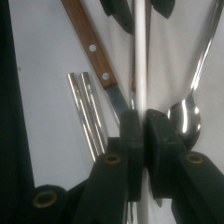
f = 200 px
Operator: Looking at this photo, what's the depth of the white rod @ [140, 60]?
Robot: 9.6 cm from the camera.
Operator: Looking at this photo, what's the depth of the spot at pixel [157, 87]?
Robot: 18.3 cm from the camera.
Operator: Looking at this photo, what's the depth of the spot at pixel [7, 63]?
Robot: 23.6 cm from the camera.
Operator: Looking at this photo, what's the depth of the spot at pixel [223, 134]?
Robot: 17.8 cm from the camera.
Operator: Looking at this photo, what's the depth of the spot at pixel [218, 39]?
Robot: 18.9 cm from the camera.
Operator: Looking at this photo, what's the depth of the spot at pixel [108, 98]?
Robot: 18.0 cm from the camera.
